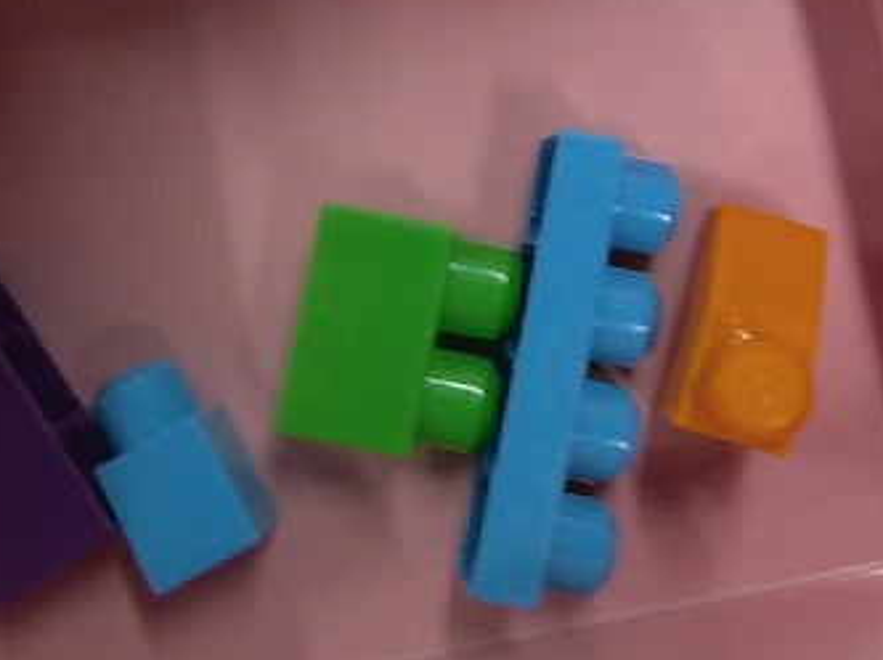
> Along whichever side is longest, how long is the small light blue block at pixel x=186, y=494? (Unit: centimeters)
approximately 5.7 centimeters
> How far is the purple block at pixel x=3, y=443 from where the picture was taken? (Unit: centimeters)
approximately 32.8 centimeters
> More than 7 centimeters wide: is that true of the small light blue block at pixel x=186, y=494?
no
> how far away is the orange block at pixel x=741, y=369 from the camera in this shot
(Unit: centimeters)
approximately 30.8 centimeters
